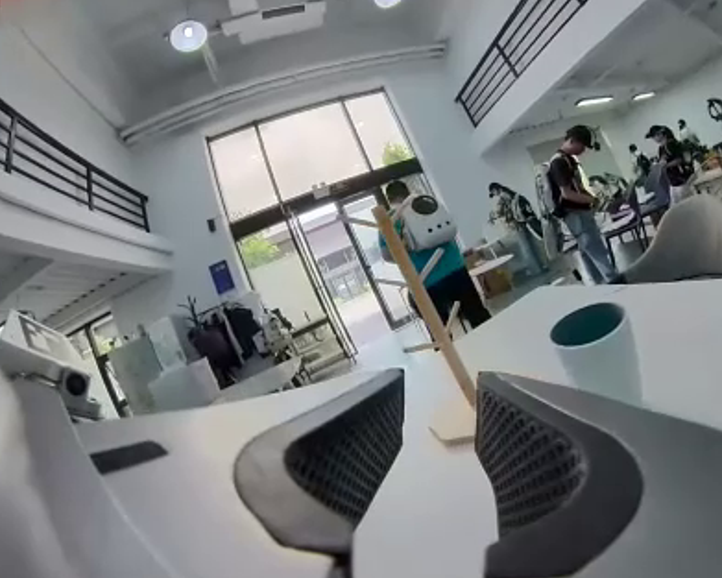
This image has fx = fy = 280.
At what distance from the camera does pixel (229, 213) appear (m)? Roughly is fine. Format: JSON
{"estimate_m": 4.40}
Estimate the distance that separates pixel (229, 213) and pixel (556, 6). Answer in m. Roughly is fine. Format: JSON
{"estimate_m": 5.49}
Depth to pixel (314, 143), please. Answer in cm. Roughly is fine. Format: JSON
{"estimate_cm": 450}
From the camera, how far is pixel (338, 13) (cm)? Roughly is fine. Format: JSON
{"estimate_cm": 335}
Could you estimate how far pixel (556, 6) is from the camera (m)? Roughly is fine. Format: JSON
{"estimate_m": 1.75}
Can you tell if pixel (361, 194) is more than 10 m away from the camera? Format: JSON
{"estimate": false}
